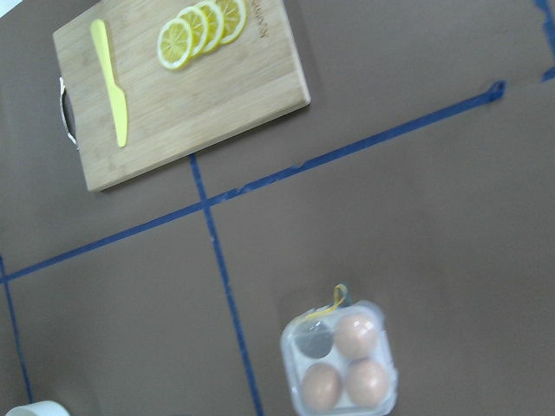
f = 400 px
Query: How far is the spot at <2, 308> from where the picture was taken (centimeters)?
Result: 65.9 centimeters
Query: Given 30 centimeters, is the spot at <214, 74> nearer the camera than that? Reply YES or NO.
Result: NO
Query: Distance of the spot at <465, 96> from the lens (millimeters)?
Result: 401 millimeters
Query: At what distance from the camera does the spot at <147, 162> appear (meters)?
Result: 0.523 meters
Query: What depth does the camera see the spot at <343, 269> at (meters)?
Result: 0.450 meters
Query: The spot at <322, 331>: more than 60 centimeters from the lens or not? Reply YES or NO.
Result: NO
